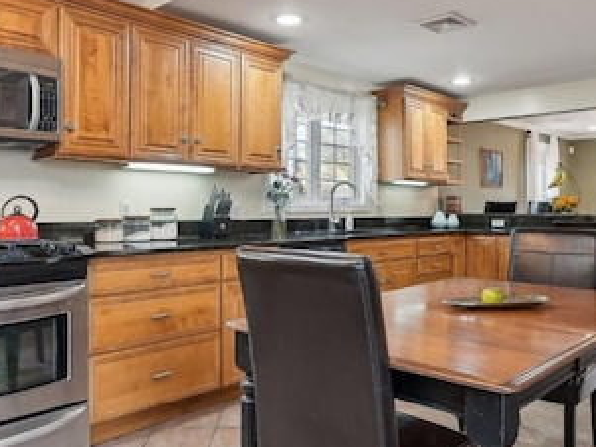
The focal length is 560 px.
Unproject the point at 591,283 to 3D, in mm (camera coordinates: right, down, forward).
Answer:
(1271, 261, 2417)

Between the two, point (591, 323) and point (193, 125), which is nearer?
point (591, 323)

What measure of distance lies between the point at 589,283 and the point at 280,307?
173cm

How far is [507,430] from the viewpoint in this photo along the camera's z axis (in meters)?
1.16

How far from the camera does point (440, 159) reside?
5339 mm

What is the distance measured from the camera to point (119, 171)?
3349 mm

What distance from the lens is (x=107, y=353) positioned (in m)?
2.62

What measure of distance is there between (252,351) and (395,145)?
384cm

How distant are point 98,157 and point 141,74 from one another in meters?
0.52

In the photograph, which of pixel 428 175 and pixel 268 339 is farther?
pixel 428 175

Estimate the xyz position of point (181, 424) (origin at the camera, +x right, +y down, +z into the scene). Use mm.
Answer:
(-596, 1029, 2907)

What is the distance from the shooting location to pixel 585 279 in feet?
8.03

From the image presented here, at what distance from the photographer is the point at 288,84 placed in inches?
170

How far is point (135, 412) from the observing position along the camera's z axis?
276 cm

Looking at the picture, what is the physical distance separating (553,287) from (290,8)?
2.08m

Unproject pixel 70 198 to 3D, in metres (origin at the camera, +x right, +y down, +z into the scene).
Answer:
(-1.26, -0.14, 3.14)

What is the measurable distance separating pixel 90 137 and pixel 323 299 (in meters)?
2.09

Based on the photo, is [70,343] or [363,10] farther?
[363,10]

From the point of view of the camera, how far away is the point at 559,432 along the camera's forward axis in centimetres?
272

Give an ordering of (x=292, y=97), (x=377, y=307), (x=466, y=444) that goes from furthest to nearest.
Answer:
(x=292, y=97)
(x=466, y=444)
(x=377, y=307)

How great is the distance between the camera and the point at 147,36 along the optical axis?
10.1 feet

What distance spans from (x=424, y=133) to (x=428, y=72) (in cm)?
62

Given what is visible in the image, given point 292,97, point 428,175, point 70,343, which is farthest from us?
point 428,175
